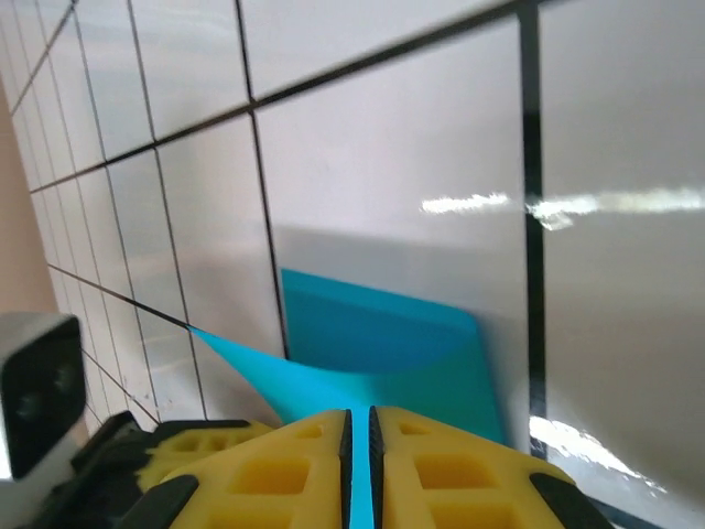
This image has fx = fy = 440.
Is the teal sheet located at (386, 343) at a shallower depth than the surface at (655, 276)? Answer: No.
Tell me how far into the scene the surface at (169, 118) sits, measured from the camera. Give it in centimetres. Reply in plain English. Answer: Along the camera's viewing axis, the surface at (169, 118) is 20.4 centimetres out.
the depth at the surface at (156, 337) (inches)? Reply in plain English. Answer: Relative to the camera, the surface at (156, 337) sits at a depth of 11.7 inches.
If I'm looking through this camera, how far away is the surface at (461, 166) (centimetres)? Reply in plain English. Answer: The surface at (461, 166) appears at a camera distance of 9.7 centimetres.
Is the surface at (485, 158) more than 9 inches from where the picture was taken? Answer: No.
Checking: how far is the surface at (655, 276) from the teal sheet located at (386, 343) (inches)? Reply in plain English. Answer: From the surface at (655, 276) to the teal sheet located at (386, 343) it is 2.8 inches.
